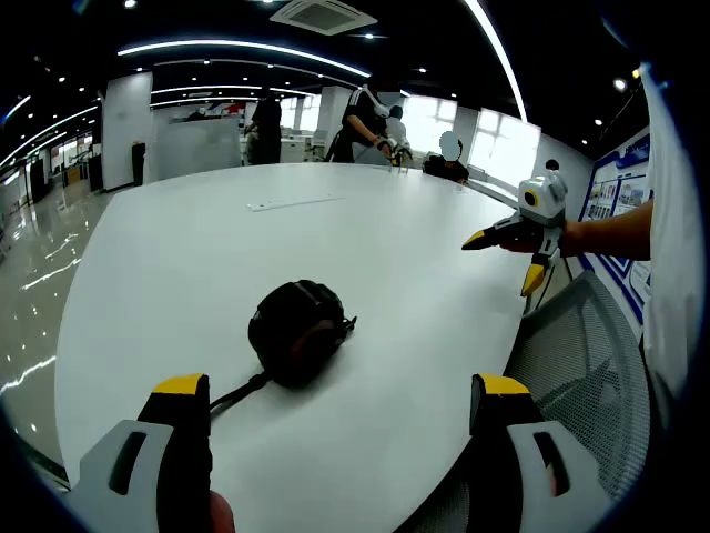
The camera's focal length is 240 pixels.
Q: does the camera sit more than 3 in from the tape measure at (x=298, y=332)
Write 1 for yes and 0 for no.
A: 1
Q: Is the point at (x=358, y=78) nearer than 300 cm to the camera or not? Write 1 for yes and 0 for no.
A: 0
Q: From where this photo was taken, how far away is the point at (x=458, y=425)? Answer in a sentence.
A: The point at (x=458, y=425) has a depth from the camera of 18.7 cm.
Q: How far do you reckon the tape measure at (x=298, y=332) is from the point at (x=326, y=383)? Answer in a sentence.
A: The tape measure at (x=298, y=332) and the point at (x=326, y=383) are 8.4 cm apart.
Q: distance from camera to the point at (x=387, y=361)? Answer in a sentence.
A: From the viewpoint of this photo, the point at (x=387, y=361) is 25.3 cm away.
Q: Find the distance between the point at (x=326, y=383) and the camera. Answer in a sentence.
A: Looking through the camera, the point at (x=326, y=383) is about 21.6 cm away.
